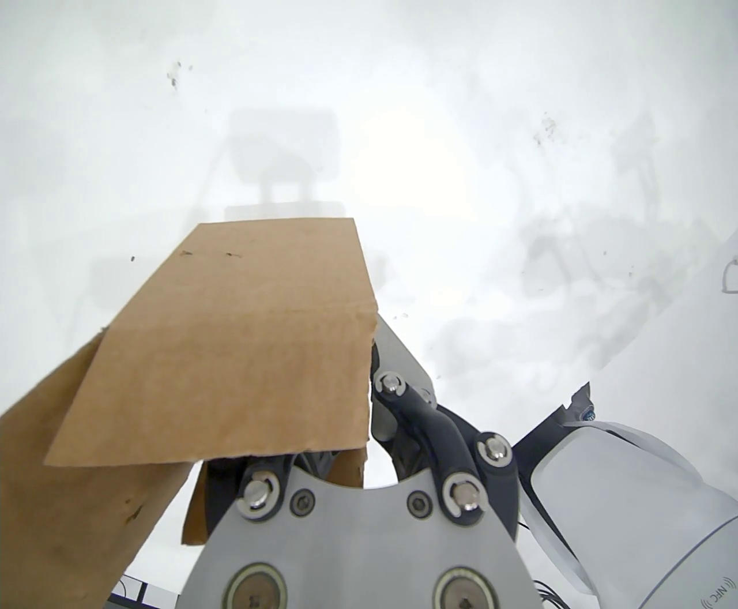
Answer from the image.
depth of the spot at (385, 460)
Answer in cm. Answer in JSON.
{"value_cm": 28.6}
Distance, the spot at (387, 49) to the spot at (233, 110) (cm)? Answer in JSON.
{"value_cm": 10.8}
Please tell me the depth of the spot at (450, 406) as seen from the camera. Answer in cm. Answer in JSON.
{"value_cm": 28.3}
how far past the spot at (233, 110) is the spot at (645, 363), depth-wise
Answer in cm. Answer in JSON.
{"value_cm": 111.6}
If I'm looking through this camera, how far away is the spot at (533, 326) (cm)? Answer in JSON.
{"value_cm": 27.5}
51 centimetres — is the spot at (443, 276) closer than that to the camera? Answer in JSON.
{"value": true}
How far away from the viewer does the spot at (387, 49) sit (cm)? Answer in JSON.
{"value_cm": 17.3}
